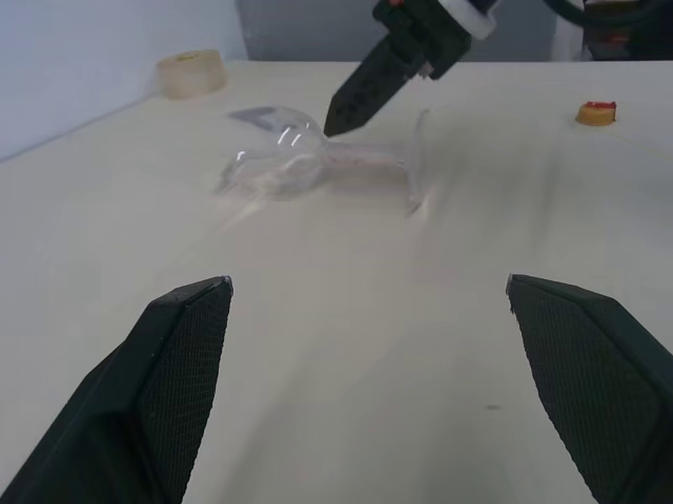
Q1. What's the depth of the point at (301, 365) in this frame in cm? Return JSON.
A1. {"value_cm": 20.6}

Q2. Under 130 cm from the camera, the point at (265, 27)? Return JSON.
A2. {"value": true}

Q3. What's the camera depth reading for the point at (649, 363) in cm? Return JSON.
A3. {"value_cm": 6.1}

